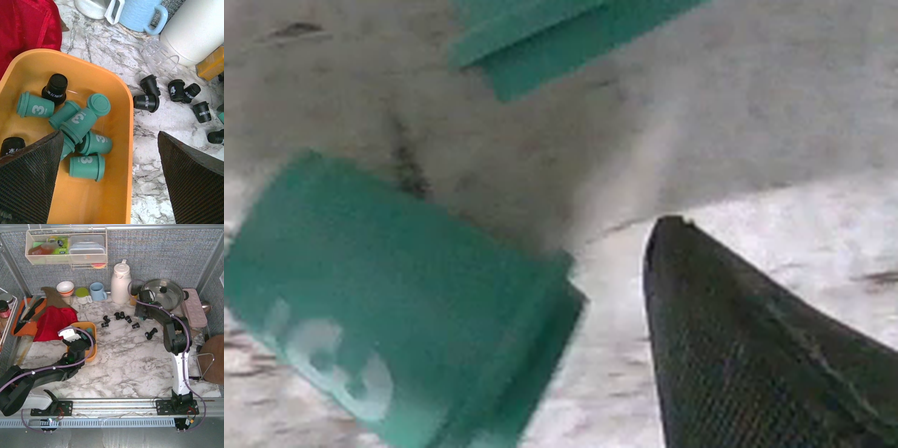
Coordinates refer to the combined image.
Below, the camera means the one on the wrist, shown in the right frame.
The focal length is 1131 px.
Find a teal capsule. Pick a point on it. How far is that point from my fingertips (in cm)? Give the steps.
Where the fingertips would meet: pixel (388, 255), depth ≈ 14.9 cm
Teal capsule: pixel (391, 322), depth ≈ 13.1 cm
Ahead = object depth - fingertip depth = 13.1 - 14.9 = -1.8 cm
Right of the fingertips ≈ 0.1 cm
Down from the fingertips ≈ 0.6 cm
Straight-line distance = sqrt(ahead^2 + right^2 + down^2) = sqrt((-1.8)^2 + 0.1^2 + 0.6^2) = 1.9 cm
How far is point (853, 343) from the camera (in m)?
0.099
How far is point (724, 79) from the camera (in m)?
0.157
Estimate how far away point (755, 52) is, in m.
0.156
